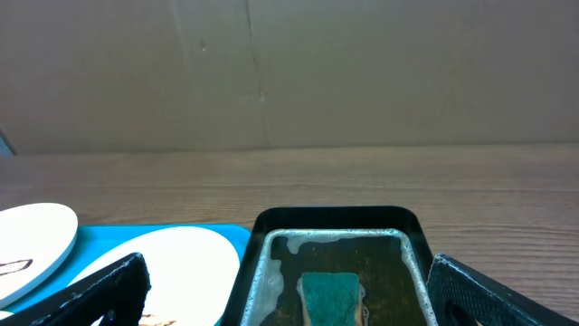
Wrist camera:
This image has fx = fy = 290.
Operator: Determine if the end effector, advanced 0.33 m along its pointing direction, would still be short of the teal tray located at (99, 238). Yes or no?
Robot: No.
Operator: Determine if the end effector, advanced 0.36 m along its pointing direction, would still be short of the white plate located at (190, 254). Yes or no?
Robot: No.
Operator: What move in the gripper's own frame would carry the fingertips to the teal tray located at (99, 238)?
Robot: Left 0.265 m, down 0.198 m, forward 0.255 m.
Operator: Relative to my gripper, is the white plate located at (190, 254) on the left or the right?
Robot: Left.
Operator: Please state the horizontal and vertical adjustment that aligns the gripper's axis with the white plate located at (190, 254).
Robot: Left 0.121 m, down 0.183 m.
